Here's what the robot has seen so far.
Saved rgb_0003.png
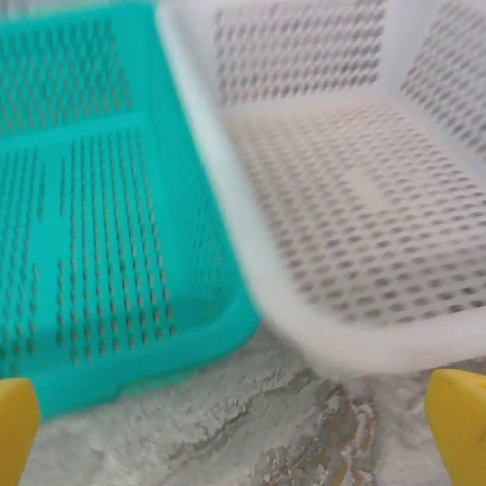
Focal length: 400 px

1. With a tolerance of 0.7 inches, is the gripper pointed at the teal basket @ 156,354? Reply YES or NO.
NO
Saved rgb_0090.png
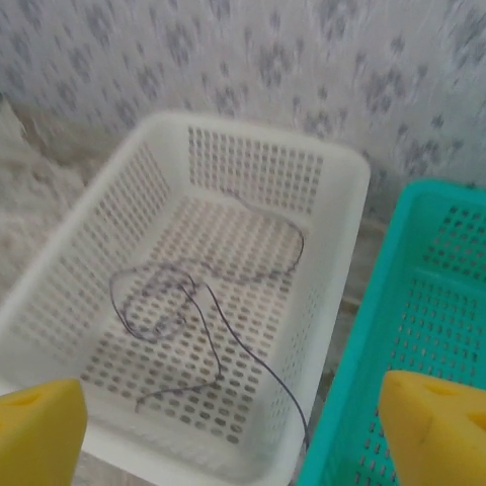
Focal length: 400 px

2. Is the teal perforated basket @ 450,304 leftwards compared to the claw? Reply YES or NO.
NO
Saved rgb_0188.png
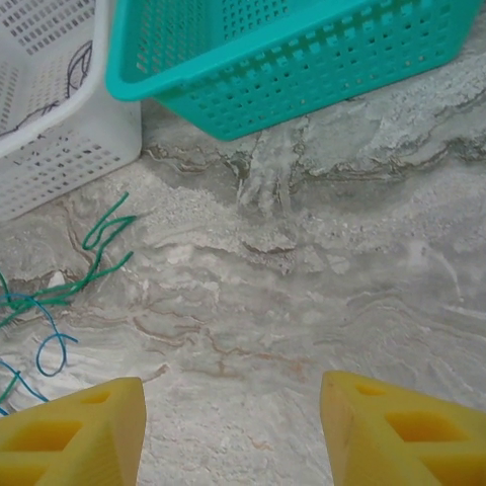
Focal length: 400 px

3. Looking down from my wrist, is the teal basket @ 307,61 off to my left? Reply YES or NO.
NO
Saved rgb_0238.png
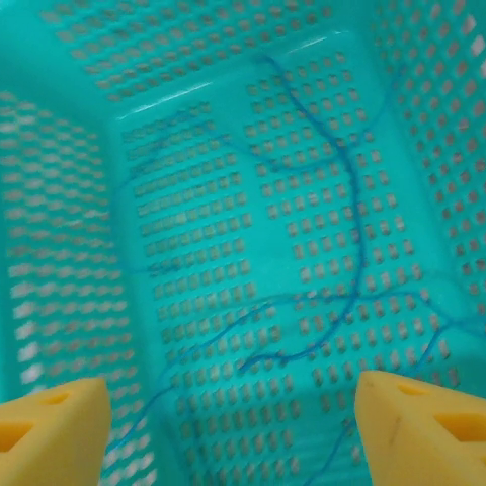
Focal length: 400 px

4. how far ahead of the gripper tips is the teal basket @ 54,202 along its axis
The forward offset of the teal basket @ 54,202 from the gripper's fingertips along the tool axis is 6.1 inches.
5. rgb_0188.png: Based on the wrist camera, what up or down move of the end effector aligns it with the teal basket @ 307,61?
On the wrist cam picture, the teal basket @ 307,61 is away from where the fingers aim, vertically, by 2.8 inches up.
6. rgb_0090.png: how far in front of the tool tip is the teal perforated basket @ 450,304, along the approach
The axial distance from the jaws to the teal perforated basket @ 450,304 is 11.1 inches.
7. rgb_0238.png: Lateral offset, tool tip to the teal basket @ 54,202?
The lateral offset of the teal basket @ 54,202 from the gripper fingertips is 4.1 inches to the left.
